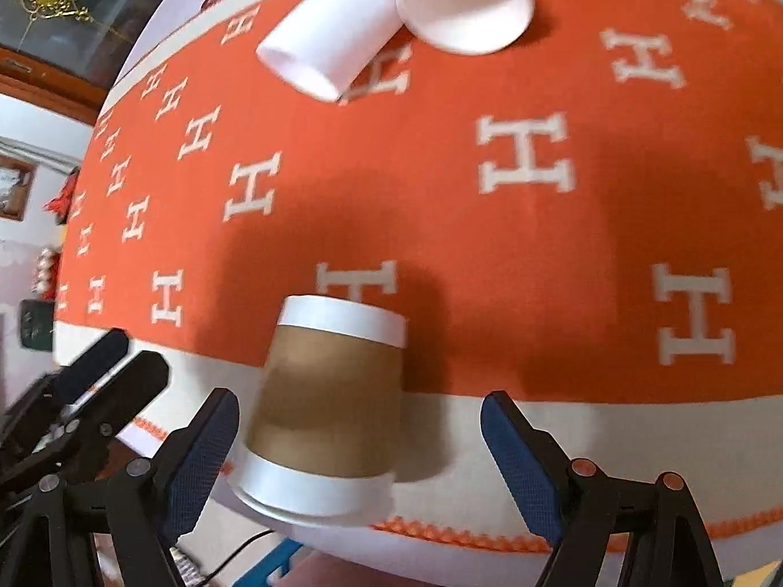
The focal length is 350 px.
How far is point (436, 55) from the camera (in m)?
0.177
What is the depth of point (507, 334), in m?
0.151
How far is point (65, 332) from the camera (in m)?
0.407
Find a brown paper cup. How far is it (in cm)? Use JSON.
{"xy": [316, 460], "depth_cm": 11.9}
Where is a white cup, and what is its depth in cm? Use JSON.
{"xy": [332, 35], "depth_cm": 15.7}
